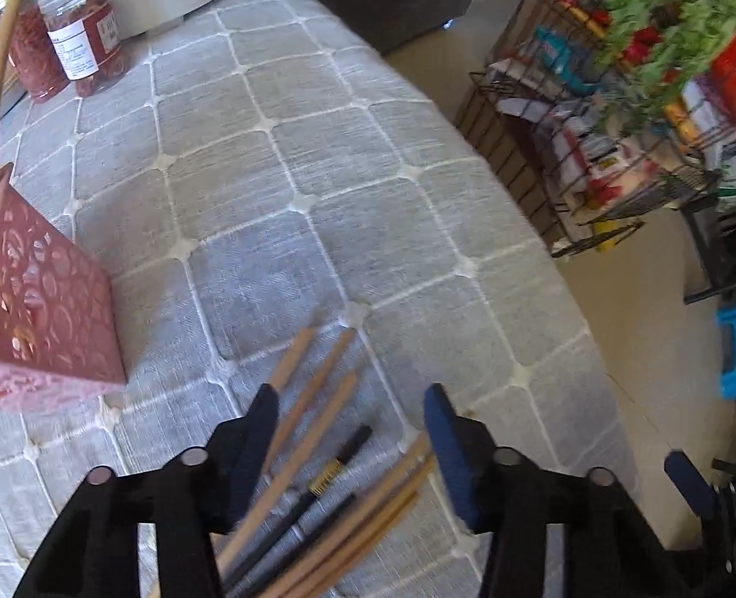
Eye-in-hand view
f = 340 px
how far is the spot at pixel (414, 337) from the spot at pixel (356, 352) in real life around 3.2cm
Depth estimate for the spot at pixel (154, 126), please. around 18.5cm
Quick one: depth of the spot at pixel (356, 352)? around 16.8cm
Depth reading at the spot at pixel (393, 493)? around 14.9cm
